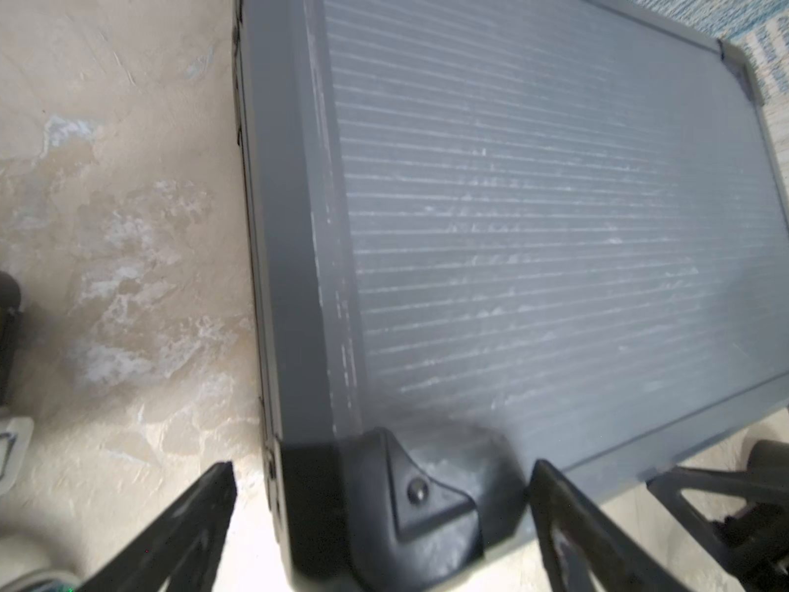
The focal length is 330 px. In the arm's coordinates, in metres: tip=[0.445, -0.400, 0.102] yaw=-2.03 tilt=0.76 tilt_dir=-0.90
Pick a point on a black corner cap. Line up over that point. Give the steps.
Black corner cap: at (416, 493)
Going straight down, the gripper lands at: (381, 474)
Offset right in the image ~ 0.000 m
Offset up in the image ~ 0.002 m
Image right, in the arm's axes = (cos(yaw), sin(yaw)) = (cos(-2.03), sin(-2.03)) = (-0.443, -0.896)
Image up, in the arm's axes = (-sin(yaw), cos(yaw)) = (0.896, -0.443)
Move = offset right * image right + offset up * image up = 0.000 * (-0.443, -0.896) + 0.002 * (0.896, -0.443) = (0.002, -0.001) m
New position = tip + move = (0.445, -0.400) + (0.002, -0.001) = (0.447, -0.401) m
Length of the move = sqrt(0.002**2 + (-0.001)**2) = 0.002 m
Lined up already (within 0.02 m)? 0.002 < 0.02, so yes
